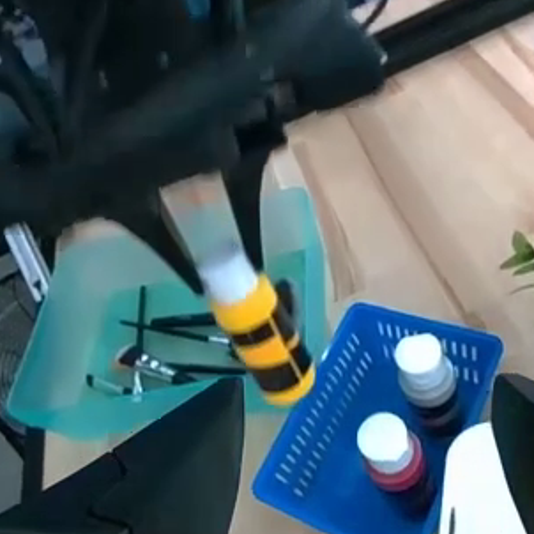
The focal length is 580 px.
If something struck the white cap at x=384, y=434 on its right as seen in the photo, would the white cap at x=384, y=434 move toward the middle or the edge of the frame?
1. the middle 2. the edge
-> 1.
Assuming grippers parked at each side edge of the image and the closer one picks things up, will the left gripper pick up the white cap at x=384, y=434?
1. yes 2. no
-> 2.
